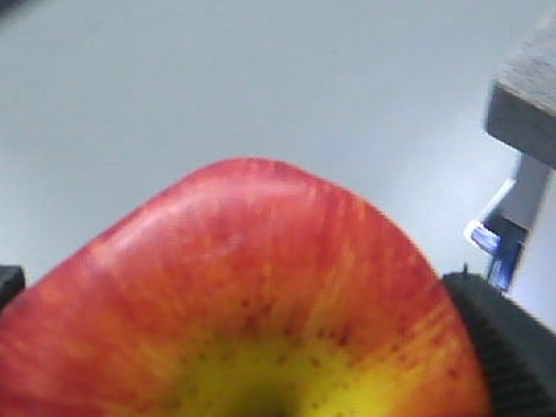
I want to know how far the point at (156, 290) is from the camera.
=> Estimated at 9.3 centimetres.
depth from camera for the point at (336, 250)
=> It's 9.7 centimetres away.
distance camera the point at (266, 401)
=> I'd estimate 9.6 centimetres.
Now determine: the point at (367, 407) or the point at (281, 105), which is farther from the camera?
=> That's the point at (281, 105).
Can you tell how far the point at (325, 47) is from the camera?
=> Close to 158.9 centimetres.
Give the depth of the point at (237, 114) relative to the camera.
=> Around 149.9 centimetres.
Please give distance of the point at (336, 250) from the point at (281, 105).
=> Straight line: 142.4 centimetres.
